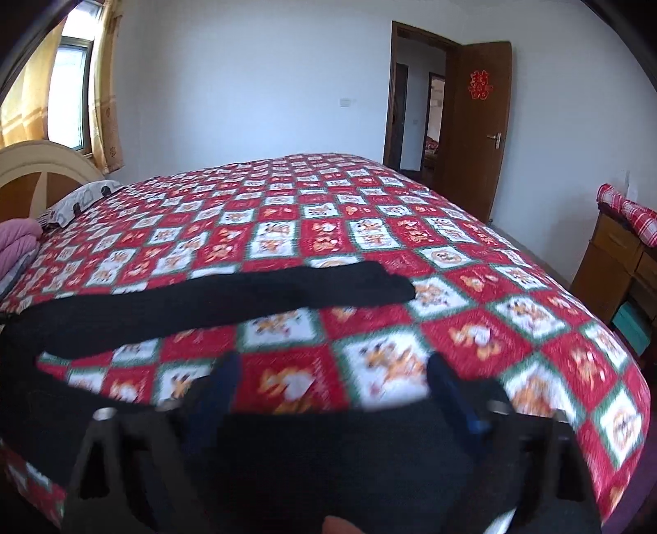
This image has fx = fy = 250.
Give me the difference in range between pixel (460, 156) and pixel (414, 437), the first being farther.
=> 203 cm.
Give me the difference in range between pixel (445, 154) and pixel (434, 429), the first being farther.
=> 225 cm.
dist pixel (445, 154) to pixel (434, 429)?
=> 301 cm.
